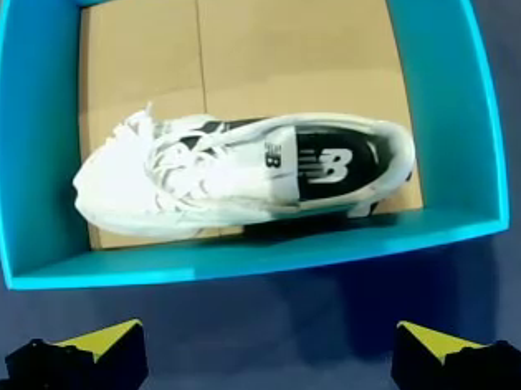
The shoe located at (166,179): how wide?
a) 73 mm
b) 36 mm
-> a
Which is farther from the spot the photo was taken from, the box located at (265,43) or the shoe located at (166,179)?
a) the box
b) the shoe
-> a
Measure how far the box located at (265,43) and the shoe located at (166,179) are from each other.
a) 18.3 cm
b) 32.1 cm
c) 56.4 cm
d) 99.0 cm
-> a
